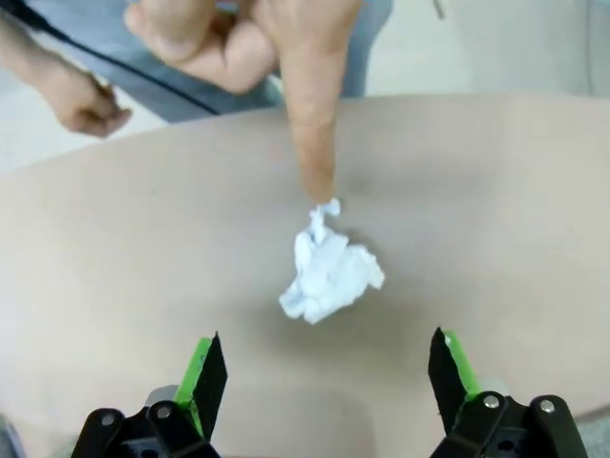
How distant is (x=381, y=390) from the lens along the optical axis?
0.23m

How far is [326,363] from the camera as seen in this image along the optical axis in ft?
0.77

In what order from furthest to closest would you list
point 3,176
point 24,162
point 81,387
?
point 24,162, point 3,176, point 81,387

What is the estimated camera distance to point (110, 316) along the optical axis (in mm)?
261

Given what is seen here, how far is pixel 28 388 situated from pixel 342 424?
0.965 feet

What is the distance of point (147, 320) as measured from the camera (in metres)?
0.26

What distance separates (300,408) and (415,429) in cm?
7.9

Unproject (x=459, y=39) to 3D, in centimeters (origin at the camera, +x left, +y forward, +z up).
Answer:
(-50.6, 107.0, 62.2)

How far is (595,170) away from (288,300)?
233 mm

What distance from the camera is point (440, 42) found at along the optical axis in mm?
1082

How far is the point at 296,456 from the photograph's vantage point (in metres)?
0.23

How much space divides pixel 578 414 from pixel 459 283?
14.7cm

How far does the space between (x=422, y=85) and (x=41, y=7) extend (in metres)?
1.09

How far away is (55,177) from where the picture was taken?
0.904ft

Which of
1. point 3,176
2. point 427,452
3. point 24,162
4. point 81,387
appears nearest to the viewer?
point 427,452

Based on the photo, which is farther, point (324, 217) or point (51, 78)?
point (51, 78)

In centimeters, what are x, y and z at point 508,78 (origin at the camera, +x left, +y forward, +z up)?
(-65.7, 104.3, 48.8)

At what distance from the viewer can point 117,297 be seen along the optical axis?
260mm

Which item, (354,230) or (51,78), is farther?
(51,78)

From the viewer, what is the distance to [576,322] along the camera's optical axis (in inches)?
8.29

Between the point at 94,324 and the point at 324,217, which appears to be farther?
the point at 94,324

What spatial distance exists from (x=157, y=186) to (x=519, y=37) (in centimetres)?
129.3

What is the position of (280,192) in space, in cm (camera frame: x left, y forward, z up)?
(1.6, 24.5, 2.4)
